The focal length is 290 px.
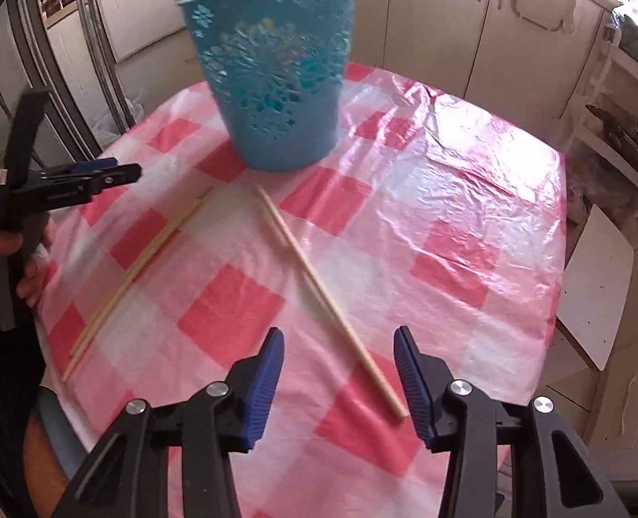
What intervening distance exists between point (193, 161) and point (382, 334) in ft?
0.772

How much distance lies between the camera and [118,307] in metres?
0.176

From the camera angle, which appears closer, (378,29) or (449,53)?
(449,53)

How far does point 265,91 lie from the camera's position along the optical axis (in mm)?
164

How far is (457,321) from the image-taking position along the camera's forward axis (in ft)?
0.522

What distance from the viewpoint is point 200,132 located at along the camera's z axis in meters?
0.281

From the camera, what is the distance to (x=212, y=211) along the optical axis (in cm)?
21.8

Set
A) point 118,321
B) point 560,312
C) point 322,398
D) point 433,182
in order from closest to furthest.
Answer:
point 322,398
point 118,321
point 433,182
point 560,312

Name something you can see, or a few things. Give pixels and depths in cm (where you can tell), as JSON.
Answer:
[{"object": "white chair seat", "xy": [595, 288]}, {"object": "perforated teal basket", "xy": [275, 80], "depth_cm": 15.6}]

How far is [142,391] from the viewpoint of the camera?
143mm

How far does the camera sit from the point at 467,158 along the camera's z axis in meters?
0.236

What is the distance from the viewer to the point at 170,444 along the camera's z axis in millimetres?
64

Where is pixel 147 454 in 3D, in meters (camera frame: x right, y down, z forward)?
(-0.048, 0.052, 0.053)

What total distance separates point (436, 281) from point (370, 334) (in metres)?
0.057

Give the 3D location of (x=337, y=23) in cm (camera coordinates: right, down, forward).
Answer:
(0.9, -14.9, 13.5)

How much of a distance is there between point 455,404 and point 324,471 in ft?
0.308

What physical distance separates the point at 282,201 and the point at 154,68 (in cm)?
122.0
